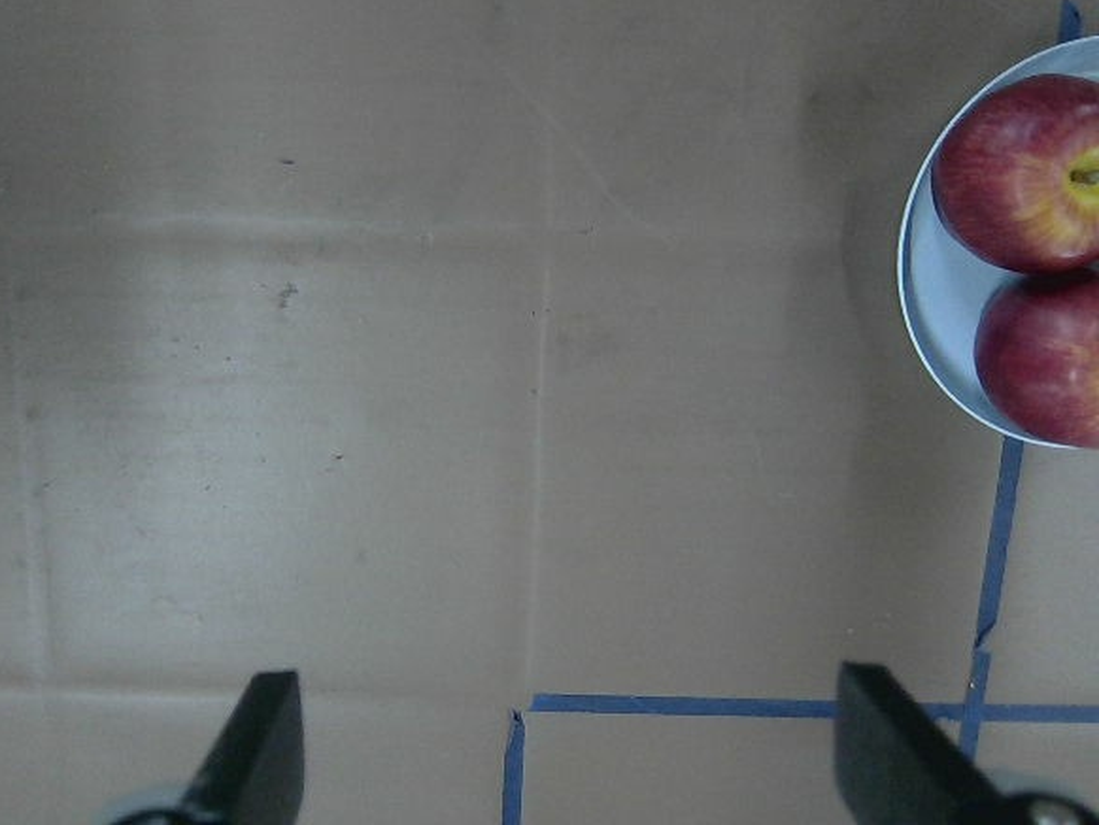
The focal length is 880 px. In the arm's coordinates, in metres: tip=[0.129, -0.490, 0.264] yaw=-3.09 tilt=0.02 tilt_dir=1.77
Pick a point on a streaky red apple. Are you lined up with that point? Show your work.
Streaky red apple: at (1016, 163)
Where the gripper would land: (526, 427)
Error right in the image ≈ 0.185 m
Error up in the image ≈ 0.110 m
Image right, in the arm's axes = (cos(yaw), sin(yaw)) = (cos(-3.09), sin(-3.09)) = (-0.999, -0.052)
Image up, in the arm's axes = (-sin(yaw), cos(yaw)) = (0.052, -0.999)
Move = error right · image right + error up · image up = 0.185 · (-0.999, -0.052) + 0.110 · (0.052, -0.999) = (-0.179, -0.120) m
Target = tip + move = (0.129, -0.490) + (-0.179, -0.120) = (-0.050, -0.610) m
Length of the move = √((-0.179)² + (-0.120)²) = 0.216 m
Lined up (within 0.02 m)? 0.216 ≥ 0.02, so no
